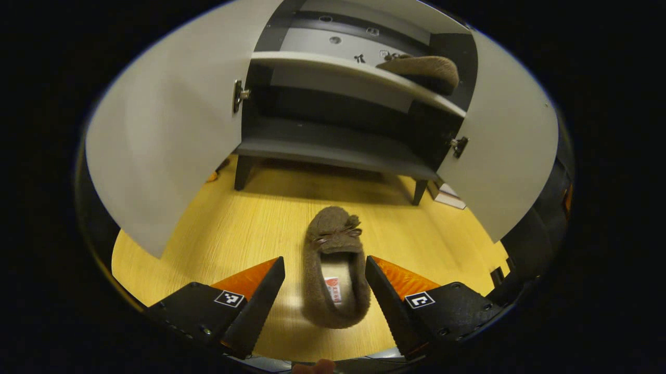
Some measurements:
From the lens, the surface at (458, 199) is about 46 centimetres away.
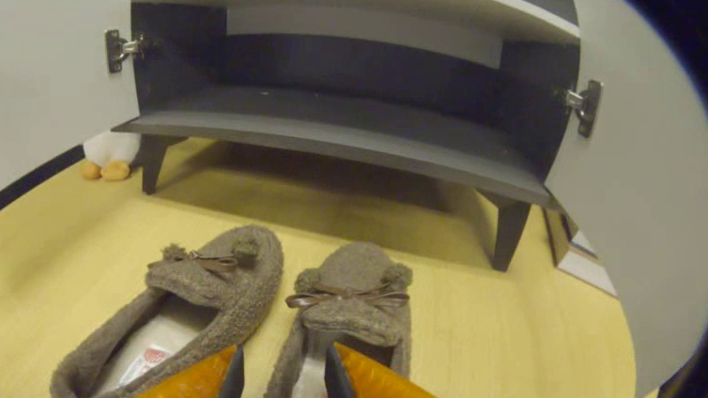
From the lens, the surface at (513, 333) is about 22 centimetres away.
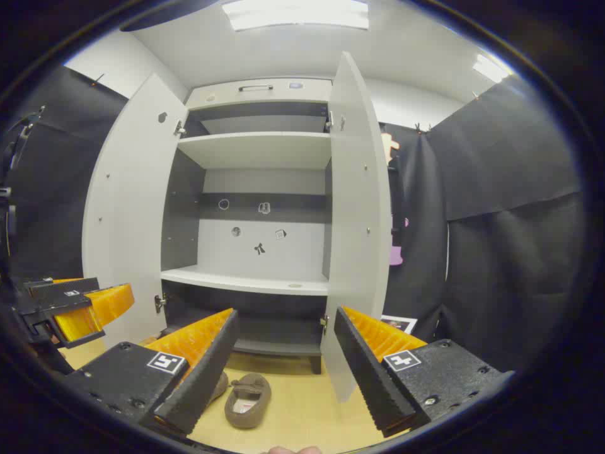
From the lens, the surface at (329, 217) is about 60 centimetres away.
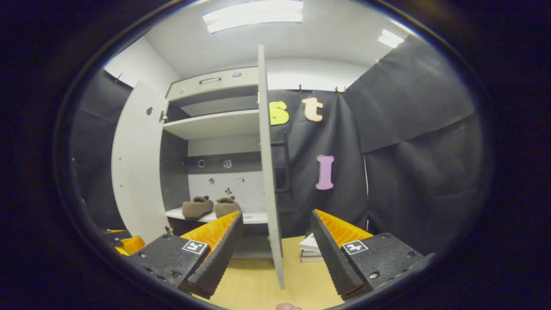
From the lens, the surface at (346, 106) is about 95 centimetres away.
